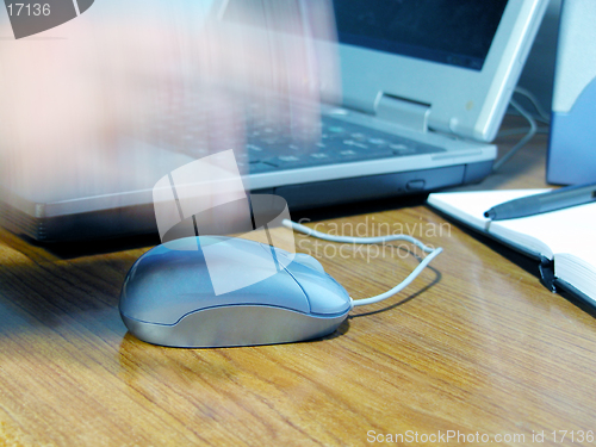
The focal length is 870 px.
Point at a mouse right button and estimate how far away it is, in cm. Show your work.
Position in the image: (321, 290)
Opposite edges: (290, 264), (347, 311)
Apparent span = sqrt((347 - 290)^2 + (311 - 264)^2) = 74 px
Physical span: about 3.7 cm
Distance = focal length * physical span / apparent span = 870 * 3.7 / 74 = 43.5 cm
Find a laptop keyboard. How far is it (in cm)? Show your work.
Position in the image: (283, 142)
Opposite edges: (151, 135), (442, 151)
Apparent span = sqrt((442 - 151)^2 + (151 - 135)^2) = 291 px
Physical span: about 19.7 cm
Distance = focal length * physical span / apparent span = 870 * 19.7 / 291 = 58.9 cm
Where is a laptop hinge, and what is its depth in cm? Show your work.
Position in the image: (403, 112)
Opposite edges: (377, 103), (427, 120)
Apparent span = sqrt((427 - 377)^2 + (120 - 103)^2) = 53 px
Physical span: about 4.4 cm
Distance = focal length * physical span / apparent span = 870 * 4.4 / 53 = 72.2 cm
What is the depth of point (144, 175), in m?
0.490
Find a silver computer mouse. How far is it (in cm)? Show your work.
Position in the image: (229, 315)
Opposite edges: (122, 293), (351, 303)
Apparent span = sqrt((351 - 122)^2 + (303 - 293)^2) = 229 px
Physical span: about 11.0 cm
Distance = focal length * physical span / apparent span = 870 * 11.0 / 229 = 41.8 cm
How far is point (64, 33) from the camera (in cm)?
42.0
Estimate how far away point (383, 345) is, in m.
0.431
